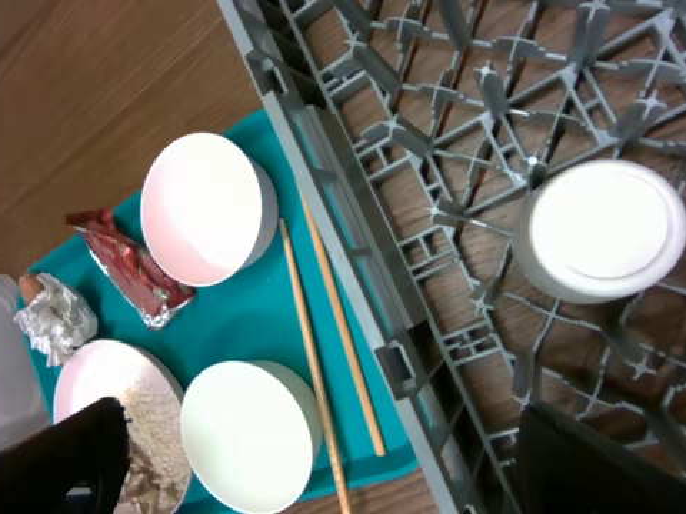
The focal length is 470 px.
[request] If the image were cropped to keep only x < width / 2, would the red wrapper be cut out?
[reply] no
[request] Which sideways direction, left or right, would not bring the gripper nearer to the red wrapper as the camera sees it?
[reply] right
